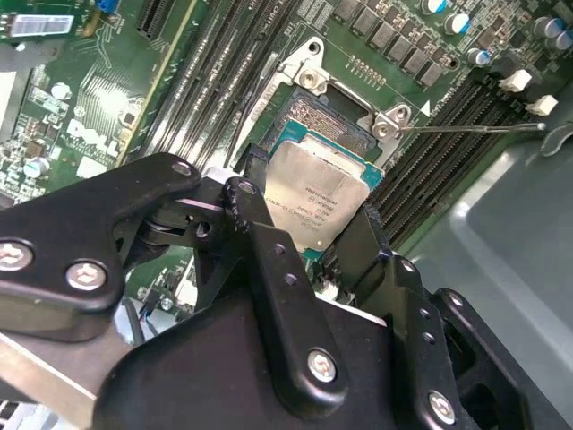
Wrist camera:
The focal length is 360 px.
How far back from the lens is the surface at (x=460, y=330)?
Maybe 10.6 centimeters.

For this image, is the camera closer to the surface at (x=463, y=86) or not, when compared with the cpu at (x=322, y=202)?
No.

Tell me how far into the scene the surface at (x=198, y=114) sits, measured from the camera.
I'd estimate 17.9 centimeters.

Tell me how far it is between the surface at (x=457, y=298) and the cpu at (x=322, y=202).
approx 6.2 centimeters

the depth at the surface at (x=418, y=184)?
20.4 centimeters or so.

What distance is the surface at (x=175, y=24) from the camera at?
16.2 centimeters, roughly.

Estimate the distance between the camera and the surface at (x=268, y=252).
The camera is 8.5 centimeters from the surface at (x=268, y=252).

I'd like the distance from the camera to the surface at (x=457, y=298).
Its depth is about 11.6 centimeters.

